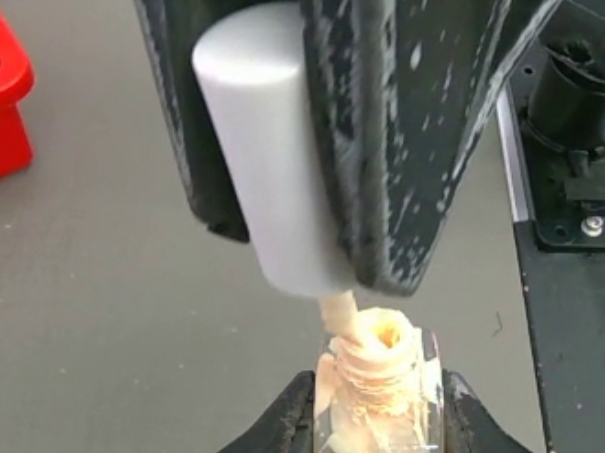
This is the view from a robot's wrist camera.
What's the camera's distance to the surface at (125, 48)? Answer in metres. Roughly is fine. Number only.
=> 0.52
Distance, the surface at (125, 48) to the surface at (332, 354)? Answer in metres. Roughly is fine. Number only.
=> 0.45
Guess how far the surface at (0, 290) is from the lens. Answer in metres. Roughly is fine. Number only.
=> 0.41
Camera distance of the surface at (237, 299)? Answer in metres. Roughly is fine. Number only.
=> 0.41
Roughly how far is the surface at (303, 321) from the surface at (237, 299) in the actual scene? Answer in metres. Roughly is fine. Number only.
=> 0.04
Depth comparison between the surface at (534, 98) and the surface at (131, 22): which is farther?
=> surface at (131, 22)
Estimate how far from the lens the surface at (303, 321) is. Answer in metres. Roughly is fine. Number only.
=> 0.40
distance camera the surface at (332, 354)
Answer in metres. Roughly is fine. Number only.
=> 0.12
